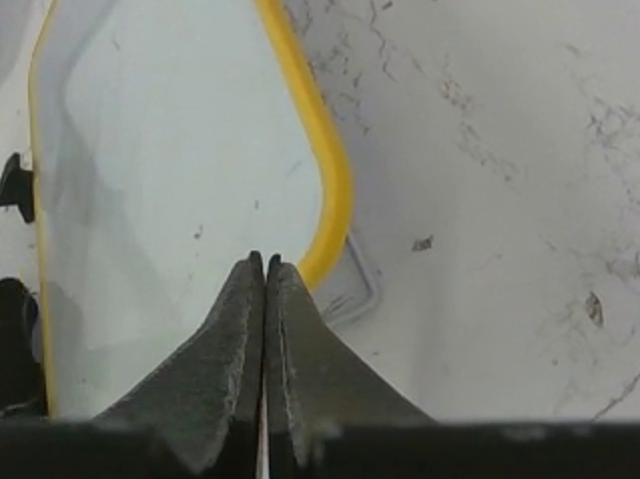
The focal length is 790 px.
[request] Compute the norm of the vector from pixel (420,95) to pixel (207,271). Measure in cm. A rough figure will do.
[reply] 19 cm
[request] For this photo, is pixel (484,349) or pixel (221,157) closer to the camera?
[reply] pixel (221,157)
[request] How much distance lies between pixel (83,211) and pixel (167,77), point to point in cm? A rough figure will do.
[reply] 9 cm
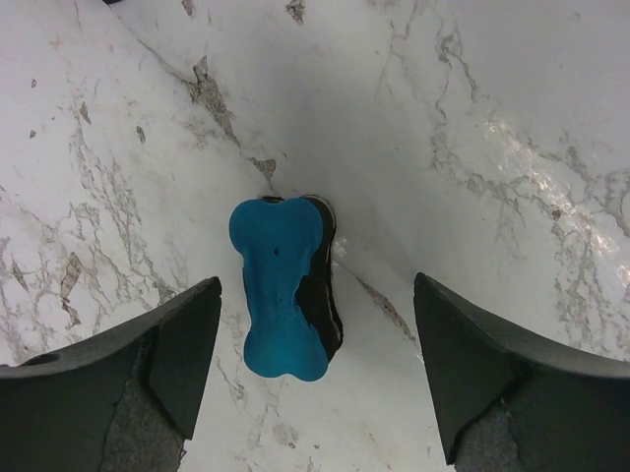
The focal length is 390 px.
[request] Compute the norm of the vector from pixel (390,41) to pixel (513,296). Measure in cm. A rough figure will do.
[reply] 11 cm
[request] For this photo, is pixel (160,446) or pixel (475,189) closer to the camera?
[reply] pixel (160,446)
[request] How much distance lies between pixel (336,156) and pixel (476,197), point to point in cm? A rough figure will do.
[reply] 6 cm
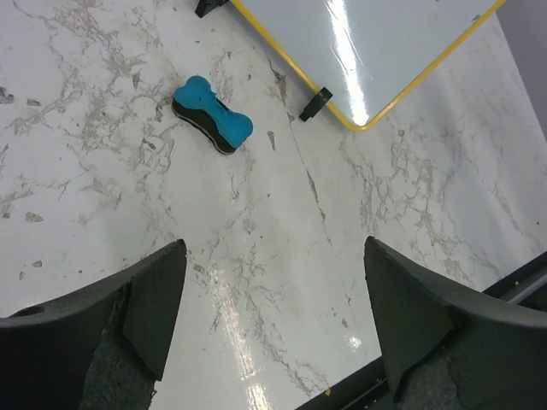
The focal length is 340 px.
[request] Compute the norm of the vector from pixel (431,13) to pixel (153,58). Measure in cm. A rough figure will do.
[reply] 27 cm
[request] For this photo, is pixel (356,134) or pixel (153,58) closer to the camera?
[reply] pixel (153,58)
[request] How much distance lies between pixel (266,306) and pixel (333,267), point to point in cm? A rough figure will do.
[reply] 8 cm
